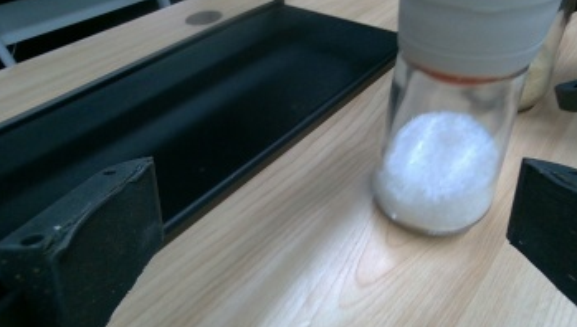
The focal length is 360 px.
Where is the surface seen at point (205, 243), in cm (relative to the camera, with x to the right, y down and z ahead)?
(-4.3, 4.1, 18.8)

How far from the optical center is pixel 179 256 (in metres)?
0.184

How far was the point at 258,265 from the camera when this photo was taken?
0.580 feet

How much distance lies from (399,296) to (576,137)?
6.45 inches

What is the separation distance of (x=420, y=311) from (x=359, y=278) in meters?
0.029

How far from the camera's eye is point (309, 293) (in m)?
0.164

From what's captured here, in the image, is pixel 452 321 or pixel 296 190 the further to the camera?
pixel 296 190

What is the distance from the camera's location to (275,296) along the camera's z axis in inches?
6.46

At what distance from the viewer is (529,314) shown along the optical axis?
0.148 m

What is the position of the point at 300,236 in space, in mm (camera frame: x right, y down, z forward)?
(6, 38, 186)

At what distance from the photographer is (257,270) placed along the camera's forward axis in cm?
17.5

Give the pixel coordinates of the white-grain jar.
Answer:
(443, 118)

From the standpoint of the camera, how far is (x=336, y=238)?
0.184 meters

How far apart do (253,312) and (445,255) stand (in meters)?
0.094

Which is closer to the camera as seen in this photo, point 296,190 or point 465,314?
point 465,314

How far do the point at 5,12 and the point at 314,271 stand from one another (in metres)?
1.558

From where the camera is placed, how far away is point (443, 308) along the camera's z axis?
0.154 meters
